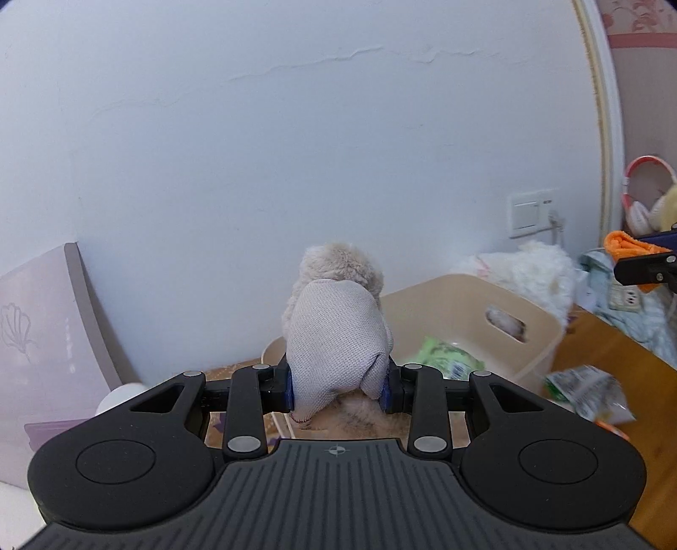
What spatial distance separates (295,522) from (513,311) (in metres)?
0.37

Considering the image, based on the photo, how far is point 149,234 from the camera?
42.1 cm

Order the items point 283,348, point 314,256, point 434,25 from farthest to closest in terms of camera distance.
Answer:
point 434,25, point 283,348, point 314,256

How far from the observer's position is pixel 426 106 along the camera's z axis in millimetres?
445

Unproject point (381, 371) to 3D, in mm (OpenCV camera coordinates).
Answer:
(16, 33, 109)

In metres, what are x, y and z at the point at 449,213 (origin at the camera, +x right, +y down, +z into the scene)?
(0.197, -0.112, 0.520)

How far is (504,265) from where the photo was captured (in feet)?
1.40

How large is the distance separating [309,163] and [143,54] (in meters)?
0.33

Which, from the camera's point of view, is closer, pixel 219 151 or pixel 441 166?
pixel 219 151

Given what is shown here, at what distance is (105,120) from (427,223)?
1.823 feet

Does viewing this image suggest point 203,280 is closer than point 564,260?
No

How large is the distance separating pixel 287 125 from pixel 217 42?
176 millimetres

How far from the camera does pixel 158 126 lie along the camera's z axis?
36.8 centimetres

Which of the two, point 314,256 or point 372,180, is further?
point 372,180

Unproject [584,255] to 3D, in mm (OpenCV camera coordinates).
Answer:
(556, -50, 547)

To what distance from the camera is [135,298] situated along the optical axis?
44.9 centimetres

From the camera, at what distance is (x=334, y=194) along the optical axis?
46.6 centimetres

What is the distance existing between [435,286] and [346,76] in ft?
1.09

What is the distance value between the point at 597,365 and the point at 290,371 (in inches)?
17.75

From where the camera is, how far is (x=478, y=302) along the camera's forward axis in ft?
1.30

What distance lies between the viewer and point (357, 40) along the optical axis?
15.11 inches

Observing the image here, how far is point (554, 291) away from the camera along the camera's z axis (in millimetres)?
361

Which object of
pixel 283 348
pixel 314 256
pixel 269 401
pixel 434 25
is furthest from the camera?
pixel 434 25
